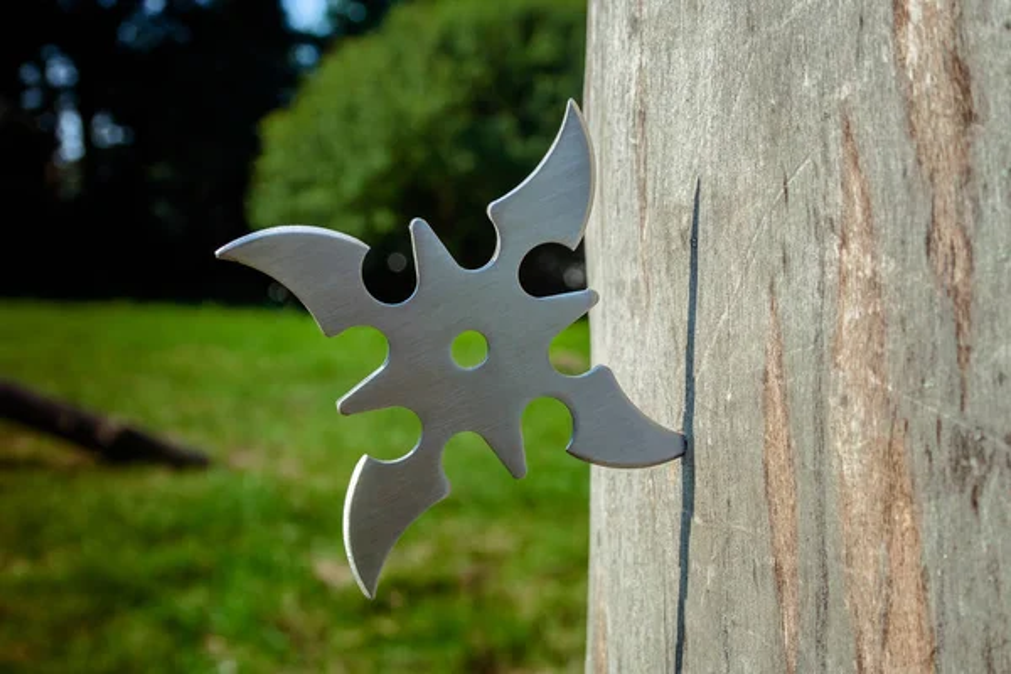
dist the metal throwing star seen at (433, 341) to point (920, 76):
107mm
Euclidean distance point (839, 93) to point (759, 288):
41mm
sensor-to-metal throwing star seen at (433, 341) distance:
303mm
point (759, 288) distance from lens:
288mm
farther from camera (point (920, 76) vs point (708, 268)):
point (708, 268)
point (839, 93) distance from viewpoint:
269mm
